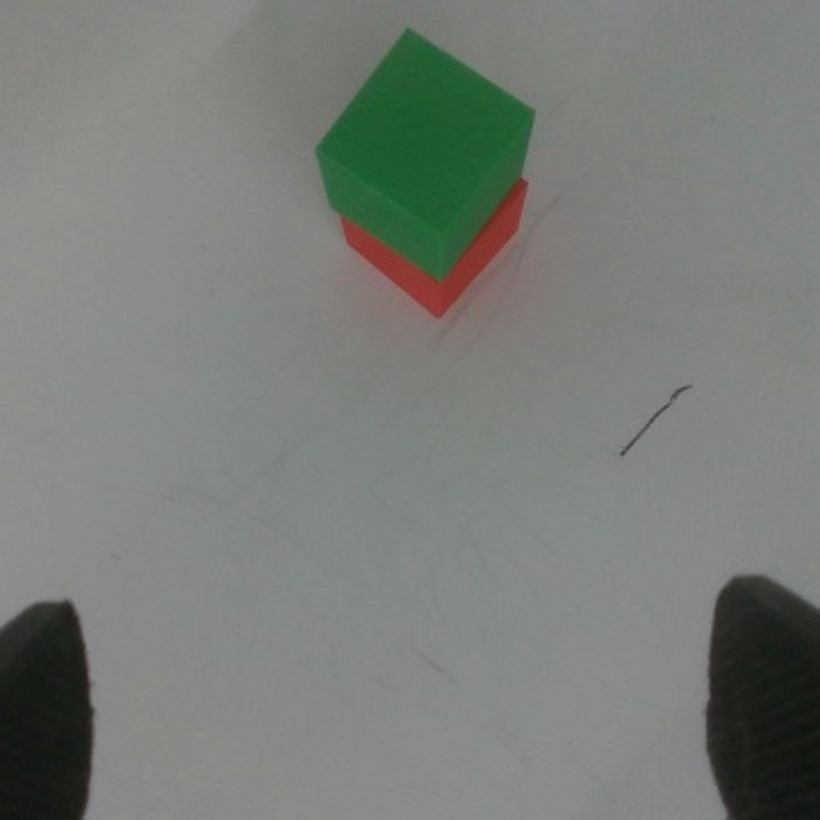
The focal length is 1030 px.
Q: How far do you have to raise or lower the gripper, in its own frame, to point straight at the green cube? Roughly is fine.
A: up 3 cm
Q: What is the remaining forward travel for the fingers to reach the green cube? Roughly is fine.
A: approx. 22 cm
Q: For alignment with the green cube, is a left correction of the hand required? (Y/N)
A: N
